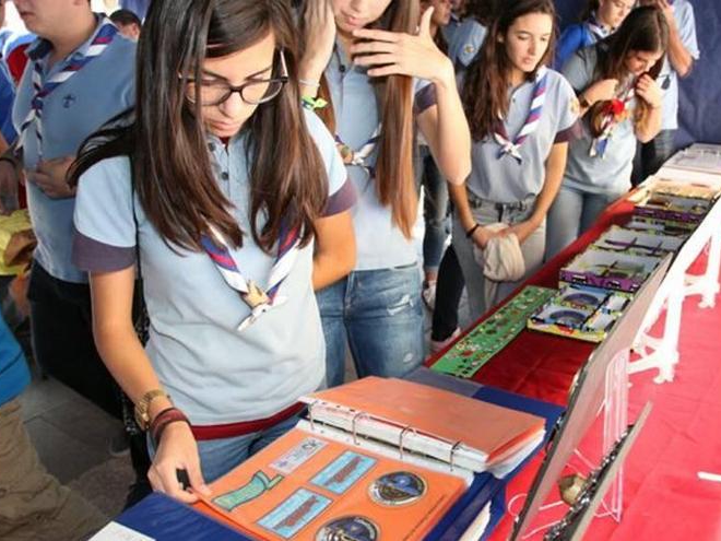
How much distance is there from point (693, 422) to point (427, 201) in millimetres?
2340

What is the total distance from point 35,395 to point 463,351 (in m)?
1.92

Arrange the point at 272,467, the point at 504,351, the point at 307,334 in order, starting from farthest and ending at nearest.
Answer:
the point at 504,351
the point at 307,334
the point at 272,467

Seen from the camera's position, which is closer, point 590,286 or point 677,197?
point 590,286

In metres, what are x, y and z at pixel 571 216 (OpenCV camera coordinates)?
(0.77, -0.19, 2.51)

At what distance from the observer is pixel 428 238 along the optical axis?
3.41 m

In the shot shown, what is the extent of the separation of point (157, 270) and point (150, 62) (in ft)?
0.93

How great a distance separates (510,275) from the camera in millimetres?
1947

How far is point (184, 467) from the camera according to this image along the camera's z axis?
2.84ft

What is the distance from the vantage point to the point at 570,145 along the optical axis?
2.50m

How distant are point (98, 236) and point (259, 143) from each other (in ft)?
0.83

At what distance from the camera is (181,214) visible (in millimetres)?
934

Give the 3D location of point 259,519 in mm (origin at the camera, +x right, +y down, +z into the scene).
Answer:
(-116, 286, 803)

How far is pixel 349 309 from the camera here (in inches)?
55.4

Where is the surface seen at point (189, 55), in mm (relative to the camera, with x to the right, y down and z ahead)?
(-205, -258, 842)

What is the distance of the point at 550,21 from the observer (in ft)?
6.31

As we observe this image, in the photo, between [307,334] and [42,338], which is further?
[42,338]

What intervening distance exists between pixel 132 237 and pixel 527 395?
70 cm

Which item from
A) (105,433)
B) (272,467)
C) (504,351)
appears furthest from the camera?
(105,433)

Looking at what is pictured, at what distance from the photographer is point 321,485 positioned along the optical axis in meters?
0.85

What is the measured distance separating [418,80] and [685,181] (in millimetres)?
1695

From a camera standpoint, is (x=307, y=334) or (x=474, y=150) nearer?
(x=307, y=334)

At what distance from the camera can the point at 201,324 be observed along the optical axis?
1015mm
